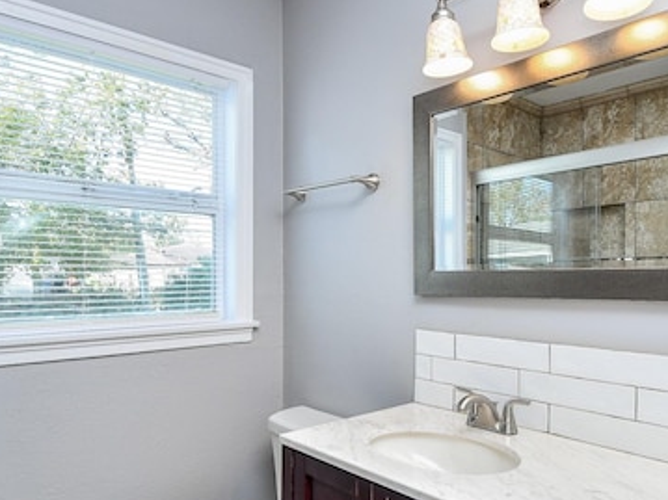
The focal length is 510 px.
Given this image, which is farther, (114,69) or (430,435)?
(114,69)

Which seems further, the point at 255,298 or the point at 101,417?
the point at 255,298

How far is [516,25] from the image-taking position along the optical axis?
3.55ft

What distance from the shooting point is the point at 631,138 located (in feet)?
3.42

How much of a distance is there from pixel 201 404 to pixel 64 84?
113cm

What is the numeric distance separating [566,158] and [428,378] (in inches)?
29.1

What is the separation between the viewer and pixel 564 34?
3.85 feet

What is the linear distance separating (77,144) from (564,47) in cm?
150

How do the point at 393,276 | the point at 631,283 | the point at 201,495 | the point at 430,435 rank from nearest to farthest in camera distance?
1. the point at 631,283
2. the point at 430,435
3. the point at 393,276
4. the point at 201,495

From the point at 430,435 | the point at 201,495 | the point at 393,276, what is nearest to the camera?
the point at 430,435

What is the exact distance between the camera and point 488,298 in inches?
53.1

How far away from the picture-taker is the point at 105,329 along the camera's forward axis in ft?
5.91

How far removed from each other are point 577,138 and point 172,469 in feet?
5.57

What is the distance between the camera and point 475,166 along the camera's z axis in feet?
4.62

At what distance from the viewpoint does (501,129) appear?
134 cm

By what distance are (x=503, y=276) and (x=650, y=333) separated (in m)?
0.40

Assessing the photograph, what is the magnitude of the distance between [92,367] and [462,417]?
1.17 m

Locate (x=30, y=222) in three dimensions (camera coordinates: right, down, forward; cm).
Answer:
(-87, -8, 174)

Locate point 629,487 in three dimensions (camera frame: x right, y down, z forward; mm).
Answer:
(534, 433, 822)

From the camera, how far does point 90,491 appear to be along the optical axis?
1748mm

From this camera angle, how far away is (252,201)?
2.11m

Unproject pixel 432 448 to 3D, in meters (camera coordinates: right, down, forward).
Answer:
(0.25, 0.51, 1.25)

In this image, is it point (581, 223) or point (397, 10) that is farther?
point (397, 10)
